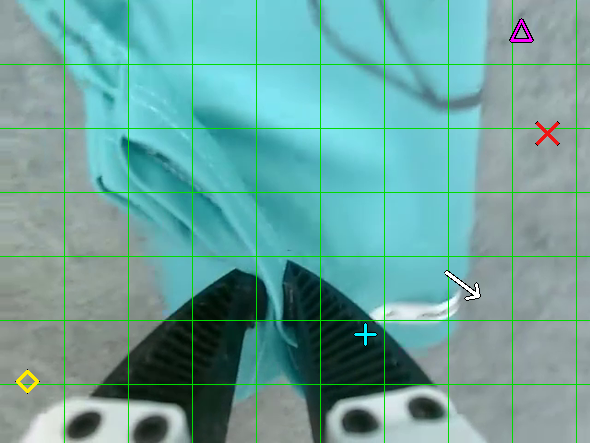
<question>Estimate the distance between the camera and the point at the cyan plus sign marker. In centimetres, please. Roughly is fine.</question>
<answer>10cm</answer>
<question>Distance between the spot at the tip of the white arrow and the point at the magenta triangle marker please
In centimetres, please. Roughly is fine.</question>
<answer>11cm</answer>
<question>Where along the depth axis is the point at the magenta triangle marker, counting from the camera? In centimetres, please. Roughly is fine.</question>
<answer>14cm</answer>
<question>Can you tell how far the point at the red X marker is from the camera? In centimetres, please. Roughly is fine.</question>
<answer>16cm</answer>
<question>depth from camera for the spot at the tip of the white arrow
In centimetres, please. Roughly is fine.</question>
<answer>20cm</answer>
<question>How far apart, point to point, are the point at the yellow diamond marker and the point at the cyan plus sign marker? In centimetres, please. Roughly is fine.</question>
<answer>20cm</answer>
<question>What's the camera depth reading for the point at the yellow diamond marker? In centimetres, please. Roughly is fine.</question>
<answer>22cm</answer>
